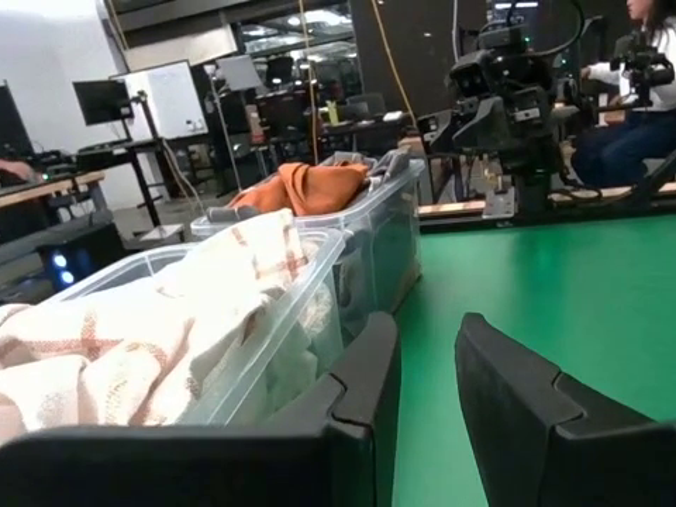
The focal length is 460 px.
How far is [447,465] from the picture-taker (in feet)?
0.941

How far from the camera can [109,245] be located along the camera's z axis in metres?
3.491

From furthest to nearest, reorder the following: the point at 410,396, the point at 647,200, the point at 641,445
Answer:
the point at 647,200, the point at 410,396, the point at 641,445

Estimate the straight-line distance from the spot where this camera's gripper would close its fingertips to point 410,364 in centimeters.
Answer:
30.0

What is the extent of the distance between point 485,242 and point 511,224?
66 millimetres

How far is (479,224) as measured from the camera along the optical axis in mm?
657

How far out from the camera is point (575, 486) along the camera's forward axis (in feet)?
0.159

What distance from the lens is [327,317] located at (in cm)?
34.1

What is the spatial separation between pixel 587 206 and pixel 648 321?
30.0 centimetres

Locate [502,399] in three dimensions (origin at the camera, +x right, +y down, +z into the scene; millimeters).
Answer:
(26, 23, 70)

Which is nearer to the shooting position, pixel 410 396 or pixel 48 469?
pixel 48 469

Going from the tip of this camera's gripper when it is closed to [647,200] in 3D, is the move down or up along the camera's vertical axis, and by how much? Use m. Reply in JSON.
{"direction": "up", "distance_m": 0.094}

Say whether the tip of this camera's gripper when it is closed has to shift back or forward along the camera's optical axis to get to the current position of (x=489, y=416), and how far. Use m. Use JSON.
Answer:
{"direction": "back", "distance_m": 0.032}

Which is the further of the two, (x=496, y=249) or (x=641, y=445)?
(x=496, y=249)

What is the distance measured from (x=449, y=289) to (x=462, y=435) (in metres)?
0.216

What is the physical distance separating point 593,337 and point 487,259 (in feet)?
0.646

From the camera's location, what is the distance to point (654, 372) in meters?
0.310

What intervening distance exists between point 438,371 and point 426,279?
17.6 centimetres

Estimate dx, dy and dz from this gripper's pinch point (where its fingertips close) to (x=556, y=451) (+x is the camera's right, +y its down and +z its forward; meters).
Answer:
(0.006, 0.004, -0.055)

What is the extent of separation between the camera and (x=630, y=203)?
0.600 meters

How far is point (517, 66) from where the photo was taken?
20.09 inches

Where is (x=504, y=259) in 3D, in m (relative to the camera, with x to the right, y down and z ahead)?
(0.203, 0.008, 0.536)

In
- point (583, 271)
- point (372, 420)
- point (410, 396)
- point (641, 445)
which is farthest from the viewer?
point (583, 271)

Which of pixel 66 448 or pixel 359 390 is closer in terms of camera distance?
pixel 66 448

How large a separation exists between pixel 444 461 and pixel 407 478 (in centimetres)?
2.6

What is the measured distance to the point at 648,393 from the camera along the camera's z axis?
0.294m

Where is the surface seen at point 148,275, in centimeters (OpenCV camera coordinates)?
(-15.9, 1.9, 40.3)
